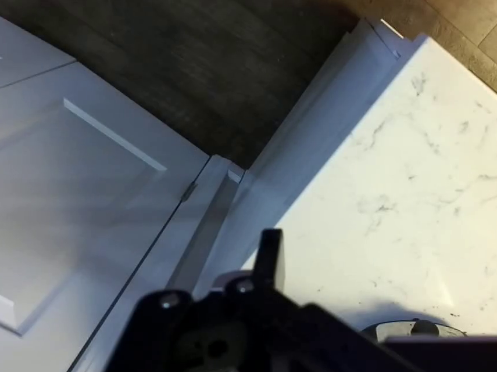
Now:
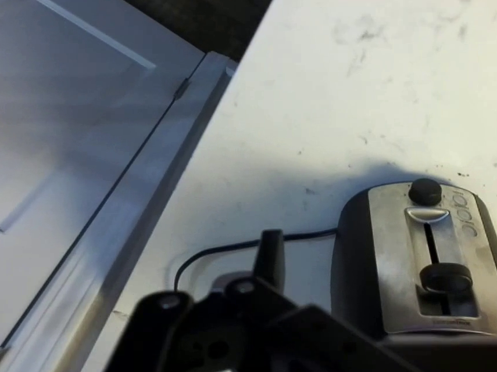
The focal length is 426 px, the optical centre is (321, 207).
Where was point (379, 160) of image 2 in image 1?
[386, 300]
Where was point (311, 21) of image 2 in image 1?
[340, 196]
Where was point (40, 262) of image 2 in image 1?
[52, 367]
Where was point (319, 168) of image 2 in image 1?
[334, 302]
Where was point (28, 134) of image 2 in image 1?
[50, 237]
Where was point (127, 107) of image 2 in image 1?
[139, 209]
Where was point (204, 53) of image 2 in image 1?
[209, 156]
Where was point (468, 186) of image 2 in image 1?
[458, 325]
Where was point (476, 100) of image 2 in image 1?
[466, 259]
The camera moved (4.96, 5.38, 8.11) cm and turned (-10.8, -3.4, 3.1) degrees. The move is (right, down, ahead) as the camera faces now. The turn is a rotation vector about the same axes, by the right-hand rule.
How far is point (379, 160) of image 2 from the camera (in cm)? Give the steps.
In image 1: (386, 300)
Lens distortion: small
Corrected for the turn = (386, 300) rotated by (10.8, 3.4, -3.1) degrees = (413, 215)
Parallax in y = 215 − 160 = 55 px
Pixels from centre = 215 − 207 = 8 px
Depth = (focal length × move down − pixels from centre × move ahead) / parallax = (426 × 5.38 − 8 × 8.11) / 55 = (2291.88 − 64.88) / 55 = 2227 / 55 = 40.5 cm
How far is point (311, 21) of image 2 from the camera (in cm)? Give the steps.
In image 1: (340, 196)
Lens distortion: small
Corrected for the turn = (340, 196) rotated by (10.8, 3.4, -3.1) degrees = (363, 112)
Parallax in y = 112 − 21 = 91 px
Pixels from centre = 112 − 207 = -95 px
Depth = (focal length × move down − pixels from centre × move ahead) / parallax = (426 × 5.38 − (-95) × 8.11) / 91 = (2291.88 − (-770.45)) / 91 = 3062.33 / 91 = 33.7 cm
